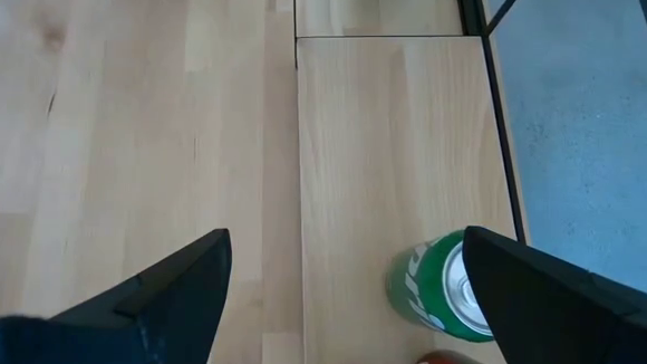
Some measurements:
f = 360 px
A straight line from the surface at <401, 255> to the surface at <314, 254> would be 0.078 m long.
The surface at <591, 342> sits 0.064 m from the camera.
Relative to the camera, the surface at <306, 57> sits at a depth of 0.377 m.
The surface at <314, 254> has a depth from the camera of 0.322 m.
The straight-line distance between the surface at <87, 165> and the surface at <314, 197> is 0.250 m.
